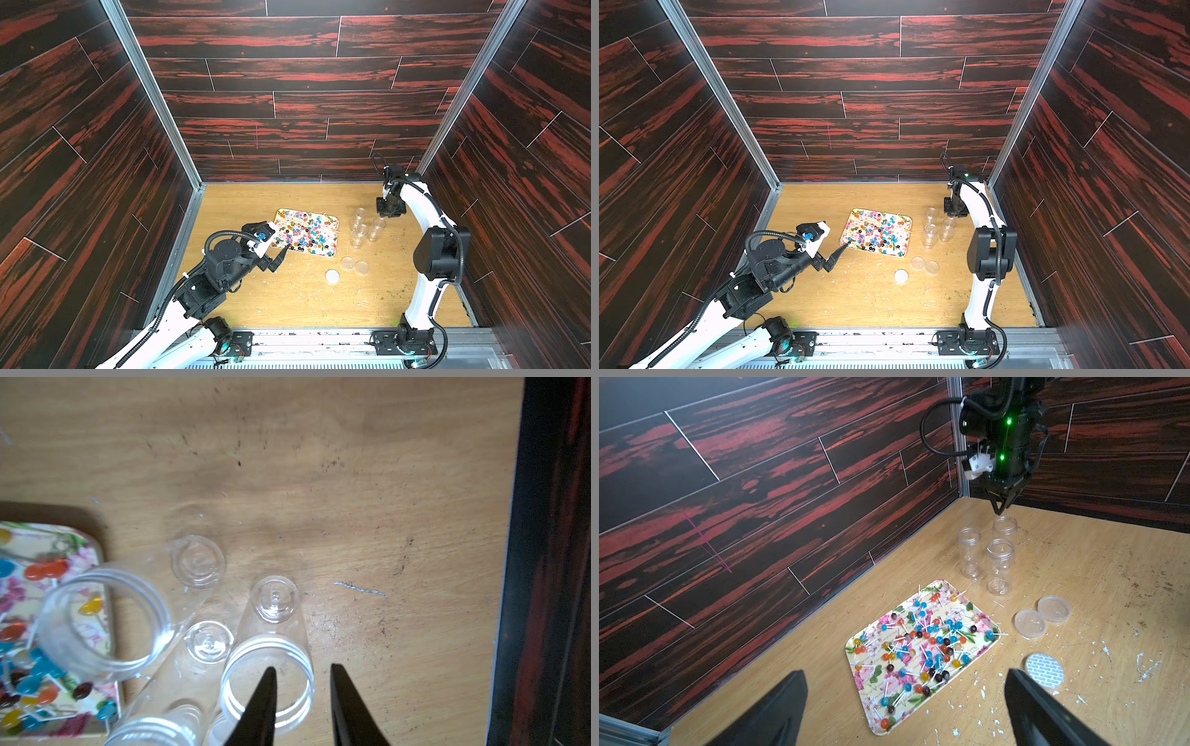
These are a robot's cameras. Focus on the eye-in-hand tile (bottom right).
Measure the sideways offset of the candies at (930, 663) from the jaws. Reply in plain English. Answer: 0.056m right, more or less.
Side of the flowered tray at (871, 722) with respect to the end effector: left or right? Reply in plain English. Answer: Left, that's it.
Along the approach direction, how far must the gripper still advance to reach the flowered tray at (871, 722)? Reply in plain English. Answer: Still 0.146m.
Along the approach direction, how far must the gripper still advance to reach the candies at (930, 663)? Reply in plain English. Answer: That'd be 0.221m.
